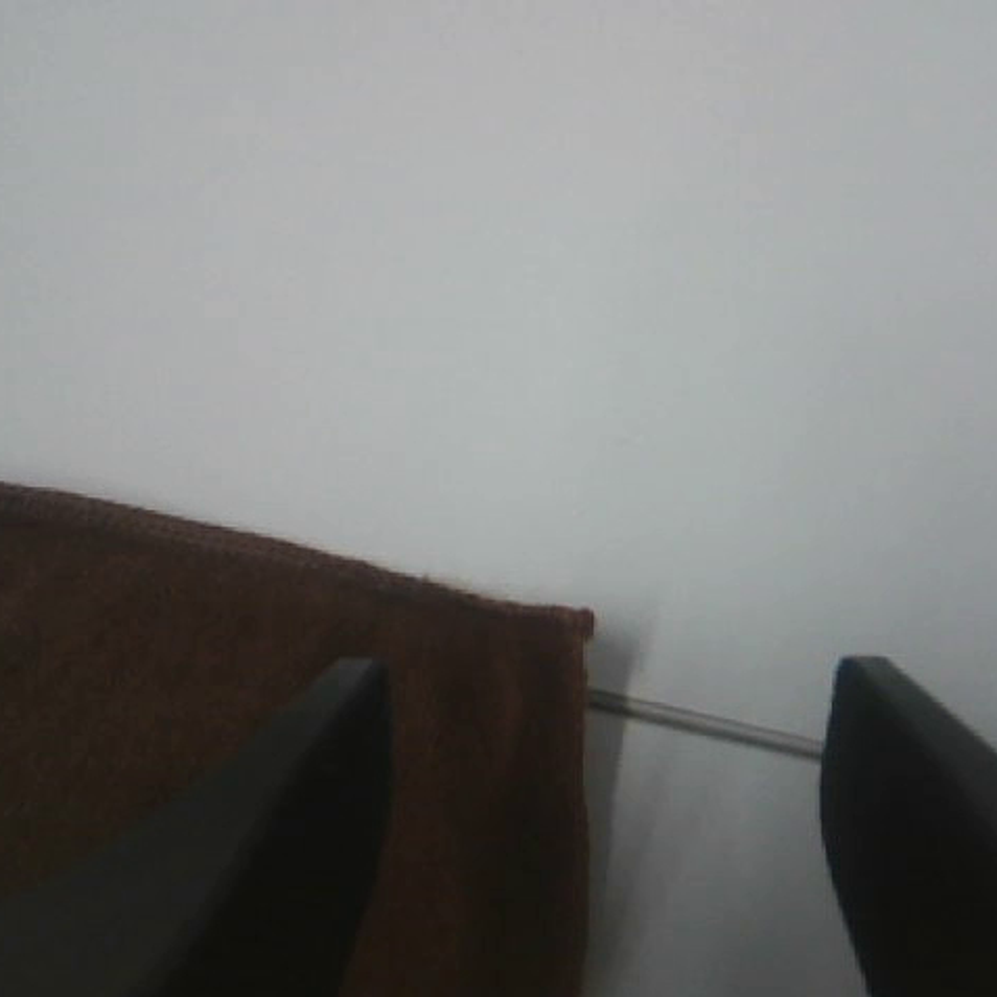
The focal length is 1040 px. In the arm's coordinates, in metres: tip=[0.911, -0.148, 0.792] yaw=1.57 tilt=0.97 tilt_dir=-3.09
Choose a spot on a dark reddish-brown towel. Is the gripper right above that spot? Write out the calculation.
Dark reddish-brown towel: pixel (120, 642)
Going straight down, the gripper lands at: (625, 859)
Gap right in the image ≈ -0.087 m
Gap up in the image ≈ 0.037 m
Image right, in the arm's axes = (cos(yaw), sin(yaw)) = (cos(1.57), sin(1.57)) = (0.001, 1.000)
Image up, in the arm's axes = (-sin(yaw), cos(yaw)) = (-1.000, 0.001)
Move = gap right * image right + gap up * image up = -0.087 * (0.001, 1.000) + 0.037 * (-1.000, 0.001) = (-0.037, -0.087) m
Goal = tip + move = (0.911, -0.148) + (-0.037, -0.087) = (0.874, -0.235) m
Length of the move = sqrt((-0.037)^2 + (-0.087)^2) = 0.095 m
Lined up (within 0.02 m)? 0.095 >= 0.02, so no
